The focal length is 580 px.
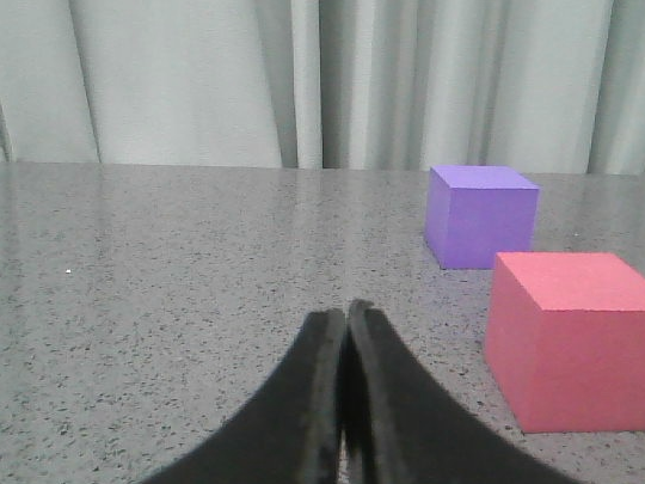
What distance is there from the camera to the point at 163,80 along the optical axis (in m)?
0.626

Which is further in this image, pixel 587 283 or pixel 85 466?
pixel 587 283

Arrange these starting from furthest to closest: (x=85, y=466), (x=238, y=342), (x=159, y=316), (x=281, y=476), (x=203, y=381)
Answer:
(x=159, y=316), (x=238, y=342), (x=203, y=381), (x=85, y=466), (x=281, y=476)

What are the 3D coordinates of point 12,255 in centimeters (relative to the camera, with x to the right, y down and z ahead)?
(-21.4, 0.9, 41.7)

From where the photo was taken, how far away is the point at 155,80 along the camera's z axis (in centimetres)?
62.6

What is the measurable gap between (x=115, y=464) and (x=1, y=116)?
1.712 ft

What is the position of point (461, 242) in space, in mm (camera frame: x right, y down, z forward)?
(96, 0, 400)

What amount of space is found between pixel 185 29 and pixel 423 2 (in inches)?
10.09

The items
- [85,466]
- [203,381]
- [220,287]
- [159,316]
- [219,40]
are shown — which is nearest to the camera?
[85,466]

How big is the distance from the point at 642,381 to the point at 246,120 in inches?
19.28

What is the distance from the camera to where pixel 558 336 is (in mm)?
236

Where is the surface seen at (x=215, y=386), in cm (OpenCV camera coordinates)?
(-5.0, 6.7, 28.0)

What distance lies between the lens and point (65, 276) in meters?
0.386

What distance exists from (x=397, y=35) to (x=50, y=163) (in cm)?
40.4

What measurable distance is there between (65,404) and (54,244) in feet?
0.658

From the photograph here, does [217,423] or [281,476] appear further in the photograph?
[217,423]

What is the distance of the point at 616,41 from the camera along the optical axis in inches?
25.09

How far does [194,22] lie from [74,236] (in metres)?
0.274

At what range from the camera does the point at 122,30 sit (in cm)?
60.8

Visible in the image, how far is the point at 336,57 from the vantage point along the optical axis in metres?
0.643

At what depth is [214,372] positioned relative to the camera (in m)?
0.290

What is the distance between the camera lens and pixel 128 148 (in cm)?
65.4

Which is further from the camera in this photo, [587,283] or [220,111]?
[220,111]
